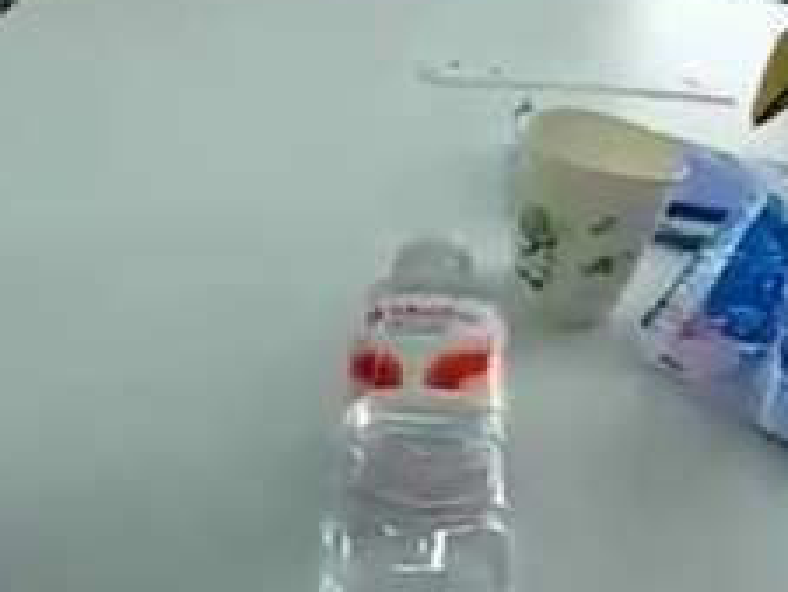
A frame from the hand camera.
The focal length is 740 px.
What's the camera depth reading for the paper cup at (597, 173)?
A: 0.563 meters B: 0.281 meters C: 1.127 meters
B

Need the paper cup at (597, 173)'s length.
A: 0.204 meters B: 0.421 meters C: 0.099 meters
C

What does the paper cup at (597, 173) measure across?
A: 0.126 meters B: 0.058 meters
B

